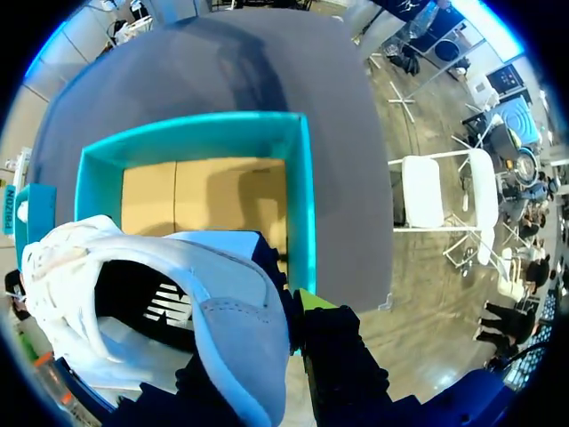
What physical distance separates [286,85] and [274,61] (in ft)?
0.30

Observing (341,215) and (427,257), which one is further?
(427,257)

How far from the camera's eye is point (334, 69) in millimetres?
363

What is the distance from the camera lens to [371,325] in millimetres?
1202

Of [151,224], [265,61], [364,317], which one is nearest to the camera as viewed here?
[151,224]

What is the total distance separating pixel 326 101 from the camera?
0.36 metres

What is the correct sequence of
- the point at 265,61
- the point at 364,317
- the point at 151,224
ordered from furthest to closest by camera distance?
the point at 364,317, the point at 265,61, the point at 151,224

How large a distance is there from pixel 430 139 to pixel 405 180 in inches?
47.04

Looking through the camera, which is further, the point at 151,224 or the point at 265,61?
the point at 265,61

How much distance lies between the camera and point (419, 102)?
4.392ft

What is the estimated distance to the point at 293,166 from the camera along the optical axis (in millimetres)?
263

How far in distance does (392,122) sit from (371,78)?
0.49 meters

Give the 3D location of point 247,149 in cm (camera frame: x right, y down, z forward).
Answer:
(-5.9, -11.3, 29.6)

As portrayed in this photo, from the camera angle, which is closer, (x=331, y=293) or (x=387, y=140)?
(x=331, y=293)

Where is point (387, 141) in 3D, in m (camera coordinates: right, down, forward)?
(0.830, -0.604, 1.243)

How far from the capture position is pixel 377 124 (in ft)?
1.23

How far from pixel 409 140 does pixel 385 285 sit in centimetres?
150.9

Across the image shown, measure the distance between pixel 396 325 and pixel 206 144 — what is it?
183.8 cm

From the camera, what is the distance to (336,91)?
0.36 metres

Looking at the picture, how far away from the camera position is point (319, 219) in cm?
35.0

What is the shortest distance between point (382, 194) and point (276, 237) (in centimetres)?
24.8

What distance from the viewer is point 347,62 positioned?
1.213ft

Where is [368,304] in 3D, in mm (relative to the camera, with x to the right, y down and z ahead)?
(194, 197, 362)
